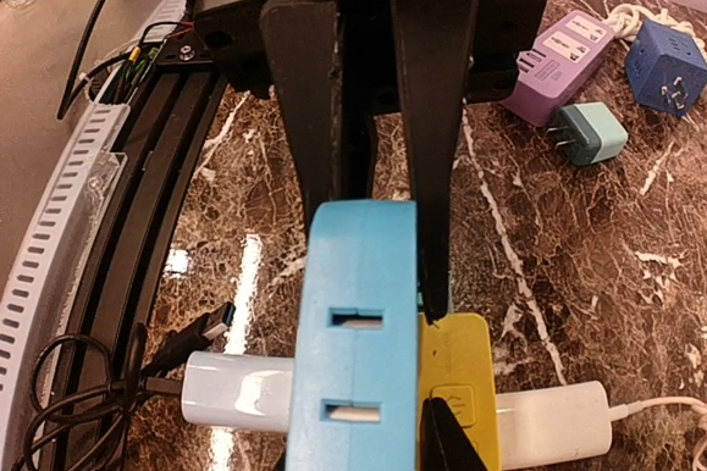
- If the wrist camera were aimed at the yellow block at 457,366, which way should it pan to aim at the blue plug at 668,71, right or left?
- right
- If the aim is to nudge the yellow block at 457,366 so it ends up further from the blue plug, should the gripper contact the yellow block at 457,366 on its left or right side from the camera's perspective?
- right
